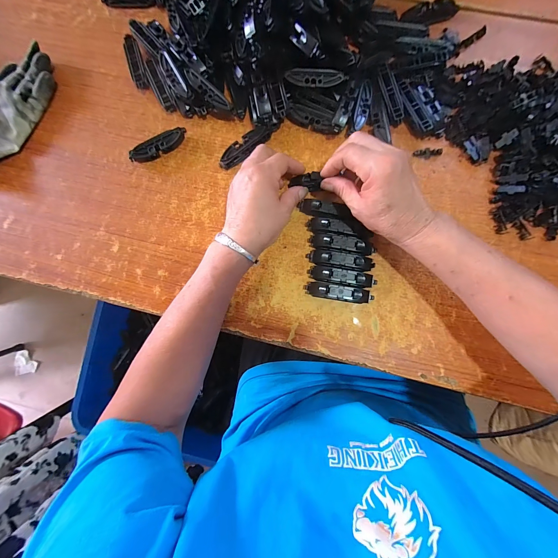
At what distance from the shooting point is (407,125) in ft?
1.178

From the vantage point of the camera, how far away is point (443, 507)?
0.196 metres

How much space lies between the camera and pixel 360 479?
0.764 feet

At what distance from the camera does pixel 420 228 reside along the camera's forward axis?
0.885ft

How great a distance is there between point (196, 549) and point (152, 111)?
47.5cm

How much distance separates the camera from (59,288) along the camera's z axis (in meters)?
0.360

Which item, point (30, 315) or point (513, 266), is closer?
point (513, 266)

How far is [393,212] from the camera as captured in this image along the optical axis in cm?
26.9

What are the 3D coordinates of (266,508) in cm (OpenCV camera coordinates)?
(-1.0, 17.6, 20.7)

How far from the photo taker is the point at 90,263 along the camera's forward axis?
14.18 inches

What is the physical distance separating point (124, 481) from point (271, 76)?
0.436m

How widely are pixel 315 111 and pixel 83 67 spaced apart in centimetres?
34.7

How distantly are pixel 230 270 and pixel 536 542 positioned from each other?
0.295 meters

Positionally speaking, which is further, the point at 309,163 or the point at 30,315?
the point at 30,315

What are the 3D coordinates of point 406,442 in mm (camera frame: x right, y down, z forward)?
(111, 143, 237)

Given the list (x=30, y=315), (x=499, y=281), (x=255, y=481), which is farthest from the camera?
(x=30, y=315)

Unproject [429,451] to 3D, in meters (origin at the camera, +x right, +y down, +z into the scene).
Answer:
(0.125, 0.142, 0.224)

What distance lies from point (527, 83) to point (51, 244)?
637 millimetres

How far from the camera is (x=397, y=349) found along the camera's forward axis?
33.2cm

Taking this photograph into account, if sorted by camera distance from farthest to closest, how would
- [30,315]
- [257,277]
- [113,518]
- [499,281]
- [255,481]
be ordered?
[30,315], [257,277], [499,281], [255,481], [113,518]

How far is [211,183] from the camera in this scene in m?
0.368

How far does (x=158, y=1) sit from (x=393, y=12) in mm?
330

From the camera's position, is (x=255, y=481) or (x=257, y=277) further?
(x=257, y=277)
